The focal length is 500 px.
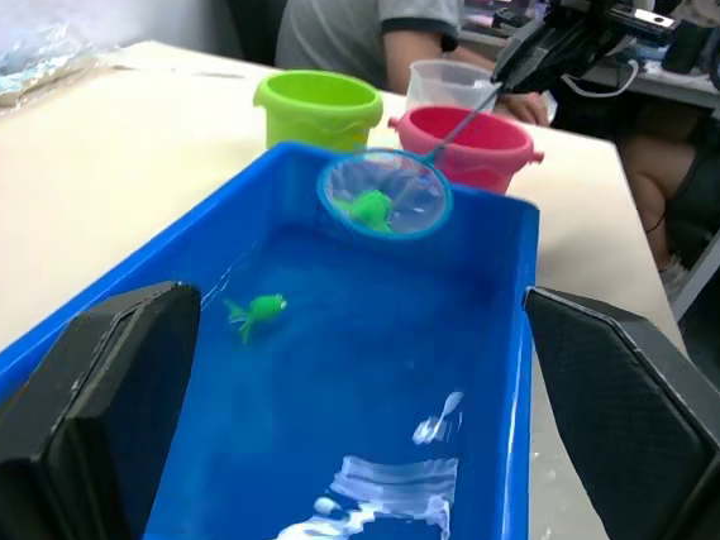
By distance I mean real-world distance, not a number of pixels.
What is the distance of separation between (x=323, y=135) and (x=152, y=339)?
38.8 cm

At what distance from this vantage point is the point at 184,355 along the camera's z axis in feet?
0.283

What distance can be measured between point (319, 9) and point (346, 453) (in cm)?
94.5

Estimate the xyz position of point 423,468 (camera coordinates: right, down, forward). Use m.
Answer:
(0.030, 0.097, 0.244)

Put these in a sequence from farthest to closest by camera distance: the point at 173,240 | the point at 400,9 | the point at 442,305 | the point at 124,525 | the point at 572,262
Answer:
the point at 400,9 → the point at 572,262 → the point at 442,305 → the point at 173,240 → the point at 124,525

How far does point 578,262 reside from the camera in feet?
1.527

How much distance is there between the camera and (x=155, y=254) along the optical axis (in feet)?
0.837

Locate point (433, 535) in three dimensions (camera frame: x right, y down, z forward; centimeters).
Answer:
(3.2, 11.6, 21.8)

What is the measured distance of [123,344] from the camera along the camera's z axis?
64 mm

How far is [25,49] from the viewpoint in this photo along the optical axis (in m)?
0.670

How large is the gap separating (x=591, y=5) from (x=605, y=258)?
24.6 cm

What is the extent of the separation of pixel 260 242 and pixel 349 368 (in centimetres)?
12.4

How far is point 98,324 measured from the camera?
68 millimetres

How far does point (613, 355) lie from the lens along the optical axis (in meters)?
0.071

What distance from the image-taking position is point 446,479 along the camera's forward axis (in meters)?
0.241

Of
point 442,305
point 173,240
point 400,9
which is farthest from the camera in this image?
point 400,9

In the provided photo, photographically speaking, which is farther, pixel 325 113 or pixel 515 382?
pixel 325 113

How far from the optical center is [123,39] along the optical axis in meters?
0.821

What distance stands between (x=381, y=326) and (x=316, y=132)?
7.82 inches

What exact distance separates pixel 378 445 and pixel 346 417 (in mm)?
23

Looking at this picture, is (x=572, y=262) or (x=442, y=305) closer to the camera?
(x=442, y=305)

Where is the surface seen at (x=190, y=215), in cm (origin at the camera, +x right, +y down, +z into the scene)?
(-9.9, -3.2, 28.7)

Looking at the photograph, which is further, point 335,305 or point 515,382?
point 335,305
